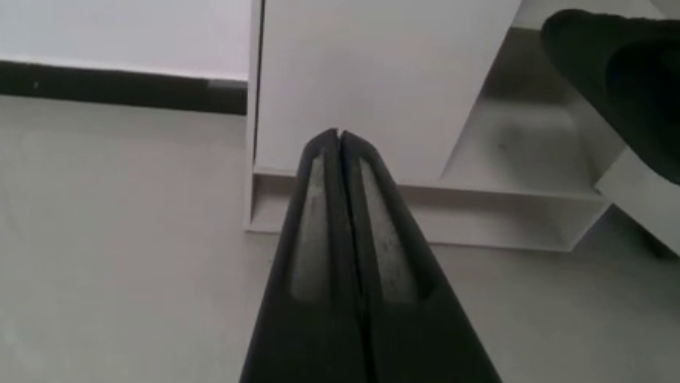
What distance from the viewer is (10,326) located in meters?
0.528

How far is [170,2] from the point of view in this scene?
0.646 m

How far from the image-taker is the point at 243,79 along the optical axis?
74.4cm

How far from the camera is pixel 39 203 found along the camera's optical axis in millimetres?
623

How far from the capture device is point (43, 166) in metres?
0.655

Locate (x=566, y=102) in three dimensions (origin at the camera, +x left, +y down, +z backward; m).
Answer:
(-0.315, -0.126, -0.716)

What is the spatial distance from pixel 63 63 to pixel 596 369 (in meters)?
0.838

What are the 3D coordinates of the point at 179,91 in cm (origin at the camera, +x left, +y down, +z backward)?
(25.0, -15.4, -74.0)

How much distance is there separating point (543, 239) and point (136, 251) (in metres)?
0.566

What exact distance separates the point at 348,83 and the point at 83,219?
0.398 m

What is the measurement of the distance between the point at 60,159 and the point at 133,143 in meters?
0.101

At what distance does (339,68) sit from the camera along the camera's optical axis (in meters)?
0.466

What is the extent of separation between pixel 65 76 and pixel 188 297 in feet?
1.298

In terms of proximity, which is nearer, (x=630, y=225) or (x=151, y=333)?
(x=151, y=333)

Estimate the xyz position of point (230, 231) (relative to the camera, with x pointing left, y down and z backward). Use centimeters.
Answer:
(14.9, 5.3, -65.6)

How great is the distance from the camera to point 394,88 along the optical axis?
49.0cm

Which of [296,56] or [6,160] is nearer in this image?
[296,56]

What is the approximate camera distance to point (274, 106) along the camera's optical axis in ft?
1.617

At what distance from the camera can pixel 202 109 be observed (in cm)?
76.4

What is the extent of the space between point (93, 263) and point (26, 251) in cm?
8.5

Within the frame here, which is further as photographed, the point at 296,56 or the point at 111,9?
the point at 111,9
